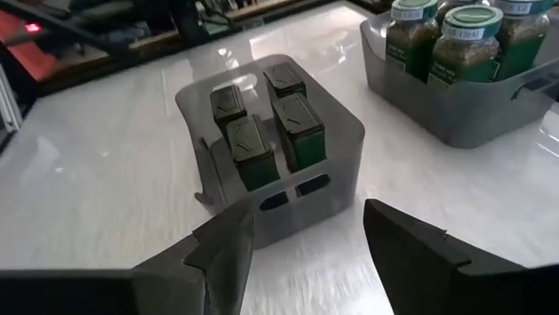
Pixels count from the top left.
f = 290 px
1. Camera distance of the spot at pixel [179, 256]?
About 6.2 centimetres
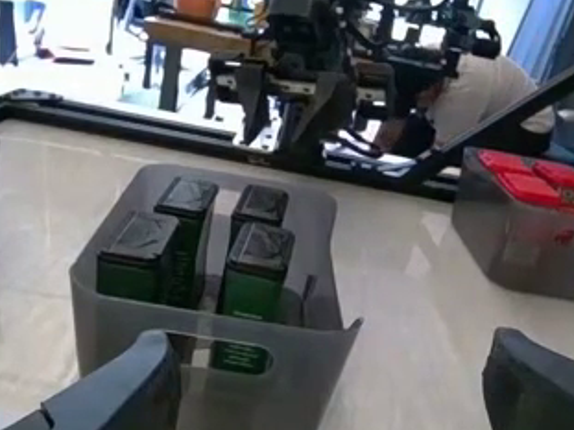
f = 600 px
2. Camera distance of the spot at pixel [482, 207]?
About 74.0 centimetres
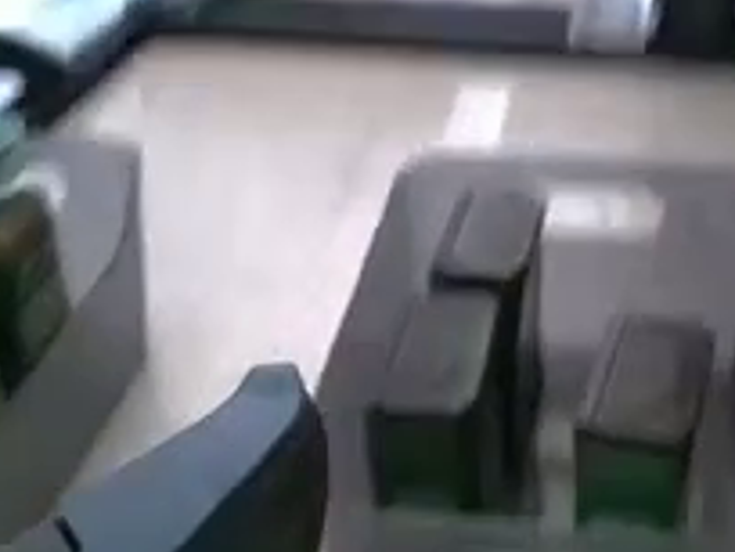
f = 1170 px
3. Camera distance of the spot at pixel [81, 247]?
About 50.4 centimetres
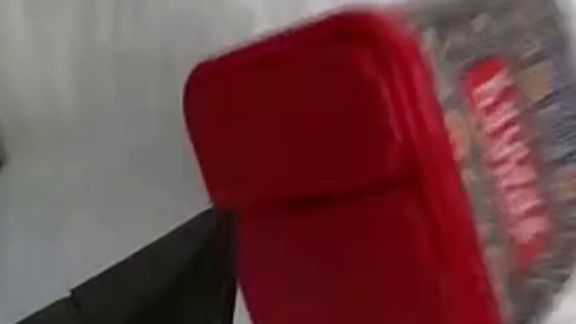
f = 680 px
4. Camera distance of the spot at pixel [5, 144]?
About 19.2 centimetres
